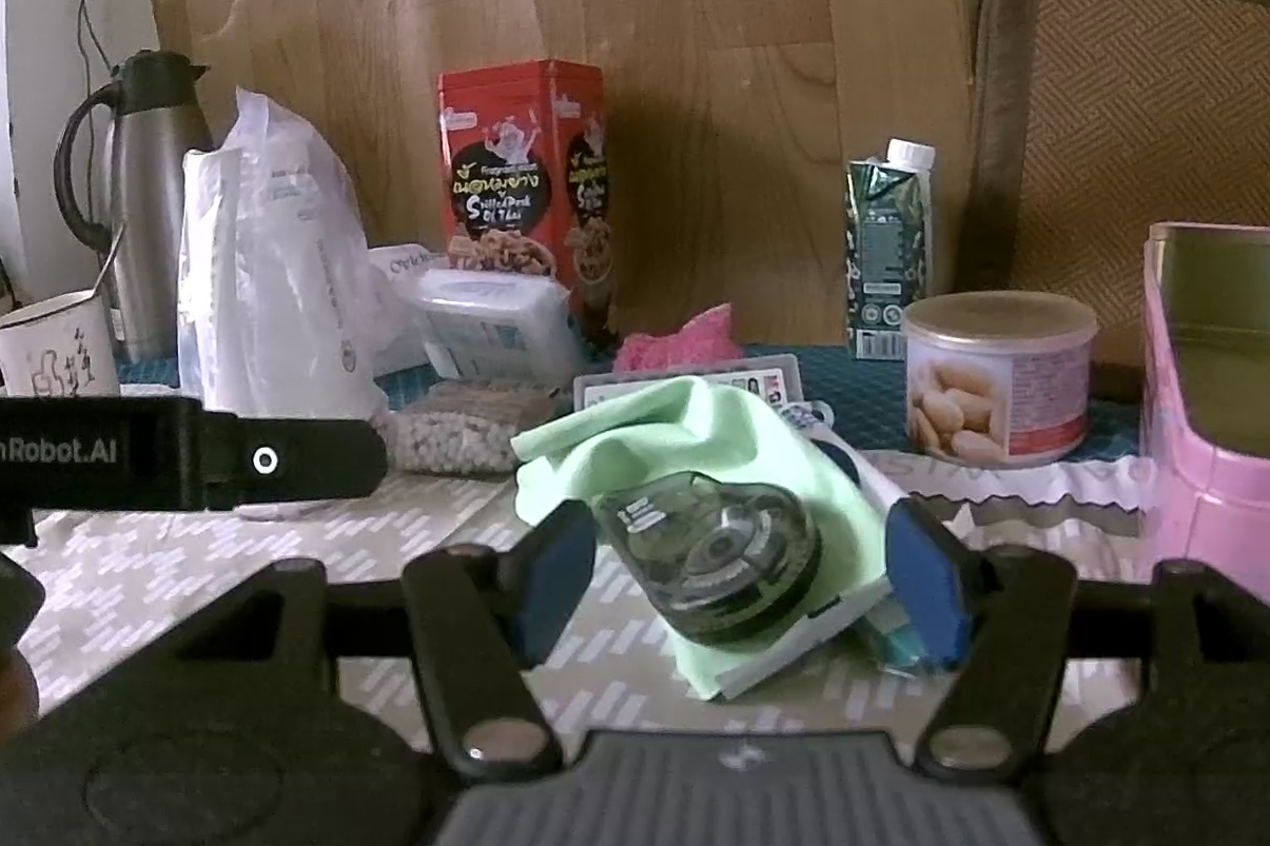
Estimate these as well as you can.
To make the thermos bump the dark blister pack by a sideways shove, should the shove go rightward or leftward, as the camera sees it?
rightward
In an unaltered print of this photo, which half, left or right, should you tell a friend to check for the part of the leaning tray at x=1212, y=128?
right
